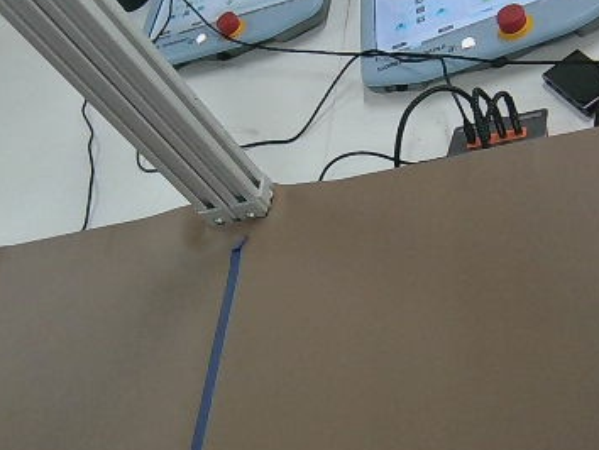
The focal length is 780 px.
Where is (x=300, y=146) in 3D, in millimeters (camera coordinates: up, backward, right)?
(89, -887, 1)

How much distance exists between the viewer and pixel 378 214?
0.634 m

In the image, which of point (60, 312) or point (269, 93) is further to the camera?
point (269, 93)

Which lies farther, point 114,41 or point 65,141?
point 65,141

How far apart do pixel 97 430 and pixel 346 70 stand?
19.36 inches

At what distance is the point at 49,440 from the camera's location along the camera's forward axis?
0.672 meters

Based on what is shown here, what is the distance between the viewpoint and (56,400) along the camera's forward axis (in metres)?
0.695

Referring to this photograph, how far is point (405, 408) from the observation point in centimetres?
52.7

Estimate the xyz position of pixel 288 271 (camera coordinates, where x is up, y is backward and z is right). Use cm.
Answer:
(-3.8, -64.7, -0.9)

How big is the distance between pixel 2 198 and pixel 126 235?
0.425 metres

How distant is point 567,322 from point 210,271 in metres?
0.316

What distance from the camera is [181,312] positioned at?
2.232ft

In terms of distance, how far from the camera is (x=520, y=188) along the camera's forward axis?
0.580 meters

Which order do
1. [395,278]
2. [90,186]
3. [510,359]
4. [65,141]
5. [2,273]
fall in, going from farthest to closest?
[65,141]
[90,186]
[2,273]
[395,278]
[510,359]

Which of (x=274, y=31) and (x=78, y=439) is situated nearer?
(x=78, y=439)

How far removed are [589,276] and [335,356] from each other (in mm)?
191

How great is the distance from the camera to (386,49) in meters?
0.862

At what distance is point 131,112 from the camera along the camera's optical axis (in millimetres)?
599

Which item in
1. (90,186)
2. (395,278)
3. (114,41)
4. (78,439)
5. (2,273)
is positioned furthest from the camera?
(90,186)

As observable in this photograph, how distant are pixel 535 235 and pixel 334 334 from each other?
166 millimetres

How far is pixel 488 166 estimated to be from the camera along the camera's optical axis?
60.7 centimetres

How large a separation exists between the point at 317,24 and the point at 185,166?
418 mm

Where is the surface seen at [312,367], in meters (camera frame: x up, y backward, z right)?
(-0.107, -0.583, 0.010)
